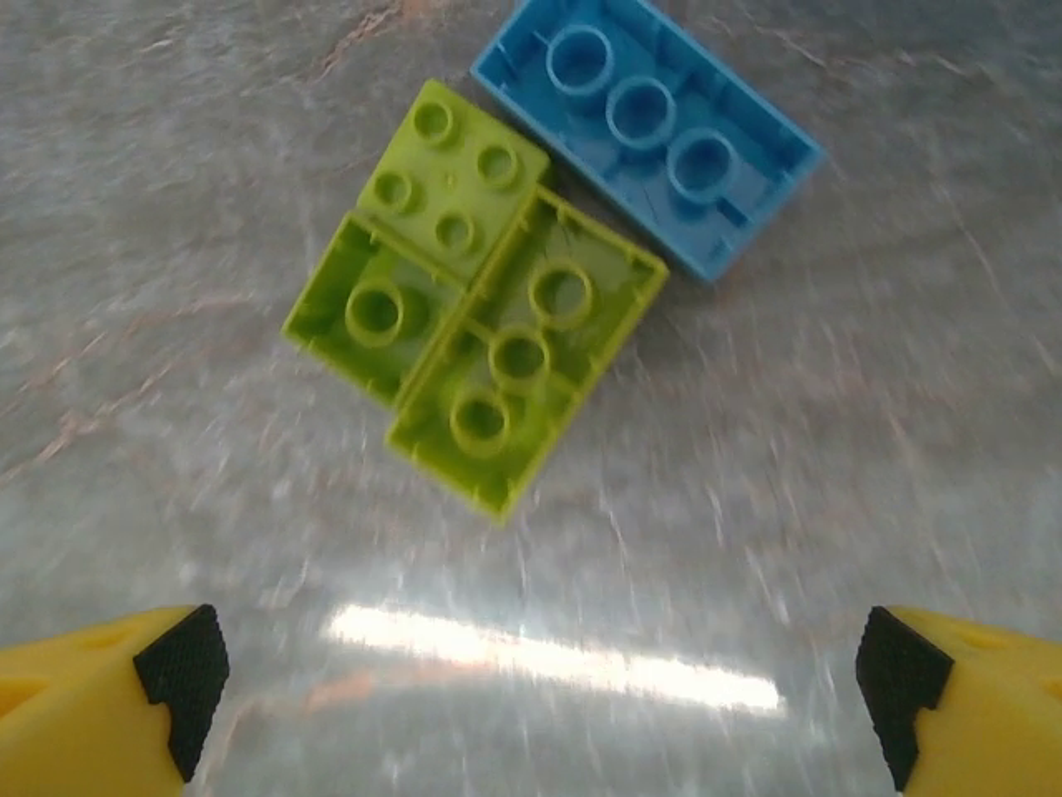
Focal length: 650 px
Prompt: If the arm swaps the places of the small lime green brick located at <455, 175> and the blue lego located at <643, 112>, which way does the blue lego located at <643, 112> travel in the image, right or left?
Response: left

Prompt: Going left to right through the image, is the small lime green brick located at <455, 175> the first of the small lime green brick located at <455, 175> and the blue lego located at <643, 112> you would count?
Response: yes

